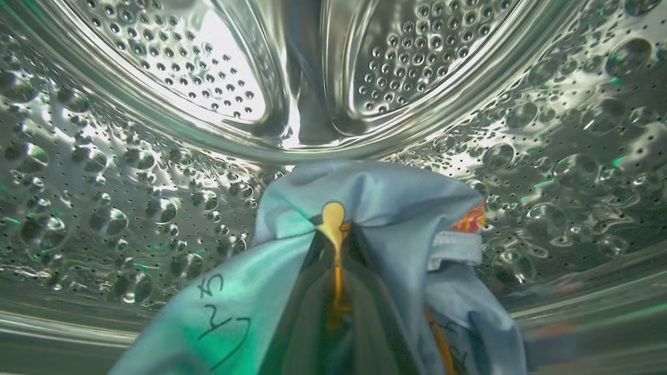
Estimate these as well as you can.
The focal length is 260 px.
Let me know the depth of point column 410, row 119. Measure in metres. 0.271 metres.
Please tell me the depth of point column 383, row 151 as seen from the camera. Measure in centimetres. 28.8 centimetres.
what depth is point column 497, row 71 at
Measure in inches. 8.5 inches.
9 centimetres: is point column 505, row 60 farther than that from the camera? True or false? True.
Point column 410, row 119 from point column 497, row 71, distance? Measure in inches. 3.4 inches.
